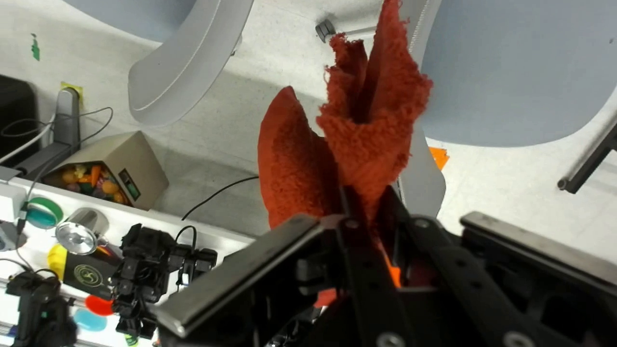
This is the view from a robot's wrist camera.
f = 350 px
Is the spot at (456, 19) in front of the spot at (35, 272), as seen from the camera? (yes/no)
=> yes
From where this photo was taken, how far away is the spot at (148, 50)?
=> 131.0 cm
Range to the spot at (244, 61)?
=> 130.1 cm
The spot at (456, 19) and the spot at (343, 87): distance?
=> 67.1 cm
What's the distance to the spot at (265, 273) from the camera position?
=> 9.8 cm
